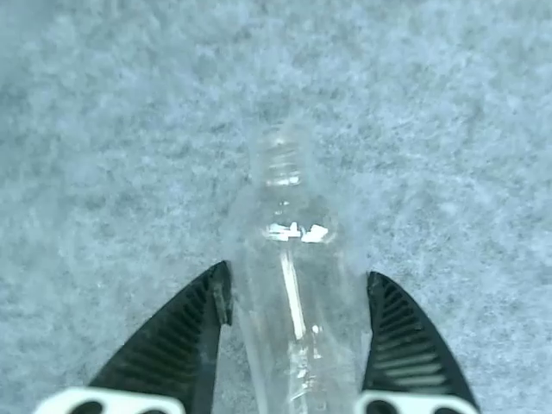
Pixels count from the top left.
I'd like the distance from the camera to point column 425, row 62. 11.5 centimetres
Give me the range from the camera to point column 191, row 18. 11.2 centimetres
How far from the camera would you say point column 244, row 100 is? 12.0 centimetres
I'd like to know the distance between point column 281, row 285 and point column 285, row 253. 1.3 centimetres
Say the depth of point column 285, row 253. 13.1 centimetres
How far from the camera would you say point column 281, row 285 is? 13.6 centimetres
